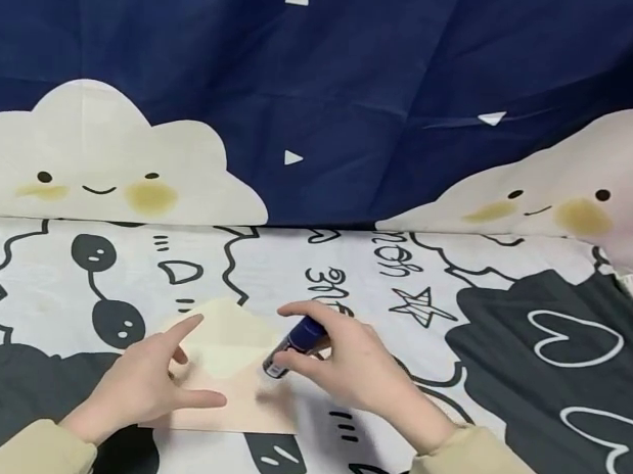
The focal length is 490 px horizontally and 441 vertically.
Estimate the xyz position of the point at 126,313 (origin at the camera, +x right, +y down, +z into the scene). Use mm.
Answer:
(-234, 106, 573)

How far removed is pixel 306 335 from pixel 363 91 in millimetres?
333

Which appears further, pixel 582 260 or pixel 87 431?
pixel 582 260

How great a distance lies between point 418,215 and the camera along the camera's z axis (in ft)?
2.648

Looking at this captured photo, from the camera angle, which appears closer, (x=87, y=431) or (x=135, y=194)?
(x=87, y=431)

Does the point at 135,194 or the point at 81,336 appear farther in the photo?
the point at 135,194

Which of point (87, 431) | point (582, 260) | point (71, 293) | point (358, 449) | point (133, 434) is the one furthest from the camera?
point (582, 260)

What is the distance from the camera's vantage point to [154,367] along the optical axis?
38.3 centimetres

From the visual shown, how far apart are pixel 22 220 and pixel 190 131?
1.051 feet

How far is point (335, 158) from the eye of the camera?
645 millimetres

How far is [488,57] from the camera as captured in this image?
580 millimetres

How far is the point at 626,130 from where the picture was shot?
726mm

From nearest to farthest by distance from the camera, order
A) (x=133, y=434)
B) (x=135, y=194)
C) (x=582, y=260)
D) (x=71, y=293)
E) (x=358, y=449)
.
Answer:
(x=133, y=434) < (x=358, y=449) < (x=71, y=293) < (x=135, y=194) < (x=582, y=260)

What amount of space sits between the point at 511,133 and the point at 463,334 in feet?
0.888

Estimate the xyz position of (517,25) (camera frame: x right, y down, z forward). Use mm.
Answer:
(195, -235, 562)

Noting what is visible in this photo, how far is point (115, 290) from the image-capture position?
0.593 m

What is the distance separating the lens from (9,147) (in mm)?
554

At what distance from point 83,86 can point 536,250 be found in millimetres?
685

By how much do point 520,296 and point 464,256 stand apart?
0.093m

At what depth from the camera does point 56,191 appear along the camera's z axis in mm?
625

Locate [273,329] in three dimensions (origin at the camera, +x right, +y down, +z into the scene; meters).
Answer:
(-0.052, 0.125, 0.593)

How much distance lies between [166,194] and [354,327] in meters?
0.388

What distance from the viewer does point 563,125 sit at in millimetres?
641
